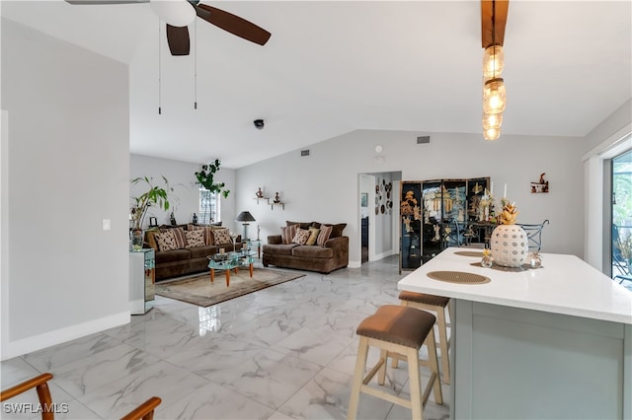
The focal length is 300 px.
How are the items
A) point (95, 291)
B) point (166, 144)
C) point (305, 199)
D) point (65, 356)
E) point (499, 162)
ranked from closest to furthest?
point (65, 356) < point (95, 291) < point (499, 162) < point (166, 144) < point (305, 199)

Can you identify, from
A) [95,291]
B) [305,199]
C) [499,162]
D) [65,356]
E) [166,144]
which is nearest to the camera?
[65,356]

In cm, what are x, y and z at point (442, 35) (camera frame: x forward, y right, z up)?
(233, 100, 138)

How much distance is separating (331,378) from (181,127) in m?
4.84

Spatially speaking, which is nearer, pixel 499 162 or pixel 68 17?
pixel 68 17

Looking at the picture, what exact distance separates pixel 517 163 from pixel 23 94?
6.33 m

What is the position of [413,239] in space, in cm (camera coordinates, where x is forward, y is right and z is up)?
(579, 189, -57)

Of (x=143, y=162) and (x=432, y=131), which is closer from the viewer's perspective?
(x=432, y=131)

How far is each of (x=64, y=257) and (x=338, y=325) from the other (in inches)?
111

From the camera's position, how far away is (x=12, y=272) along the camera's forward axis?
8.41 feet

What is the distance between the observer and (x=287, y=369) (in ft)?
7.70

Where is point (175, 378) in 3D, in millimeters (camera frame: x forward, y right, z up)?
(2223, -1052, -1259)

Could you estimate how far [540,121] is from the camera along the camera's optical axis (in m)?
3.91

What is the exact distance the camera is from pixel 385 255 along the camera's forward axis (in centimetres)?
796

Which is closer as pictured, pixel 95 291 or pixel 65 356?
pixel 65 356

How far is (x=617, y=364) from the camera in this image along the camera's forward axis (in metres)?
1.22

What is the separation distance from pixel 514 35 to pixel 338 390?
280 centimetres

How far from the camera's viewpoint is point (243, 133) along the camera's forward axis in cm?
593

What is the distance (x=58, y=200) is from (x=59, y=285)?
811 mm

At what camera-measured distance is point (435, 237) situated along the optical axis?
555 cm

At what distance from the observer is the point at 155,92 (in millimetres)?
4078

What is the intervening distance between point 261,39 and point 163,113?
3.09 metres

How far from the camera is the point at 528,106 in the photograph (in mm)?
3434
